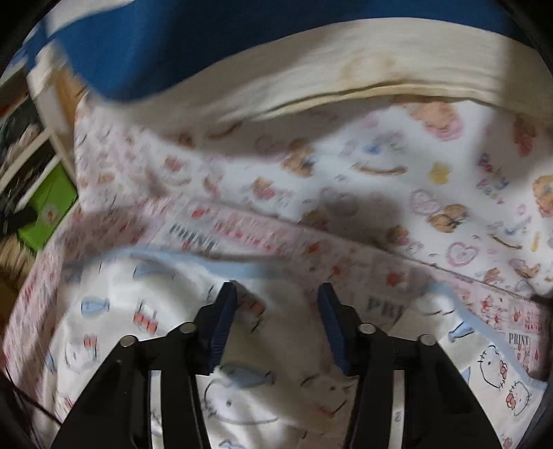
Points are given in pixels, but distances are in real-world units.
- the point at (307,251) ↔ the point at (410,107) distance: 119 mm
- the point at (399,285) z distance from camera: 133 mm
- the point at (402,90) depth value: 72 mm
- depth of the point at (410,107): 81 mm
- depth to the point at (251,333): 122 mm
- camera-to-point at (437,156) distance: 93 mm
